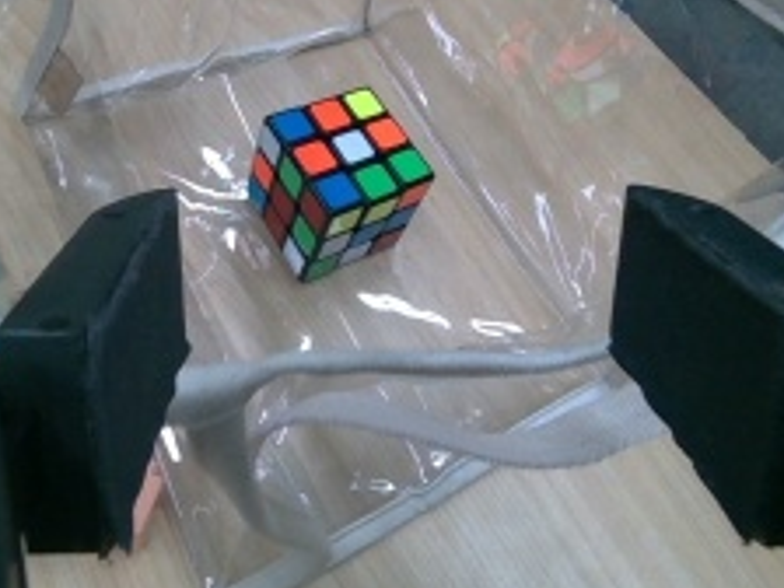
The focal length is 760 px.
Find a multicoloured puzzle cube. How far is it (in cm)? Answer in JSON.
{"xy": [344, 176], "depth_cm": 31.5}
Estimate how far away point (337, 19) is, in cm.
43.8
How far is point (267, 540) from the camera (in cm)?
28.3
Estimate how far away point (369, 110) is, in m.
0.340
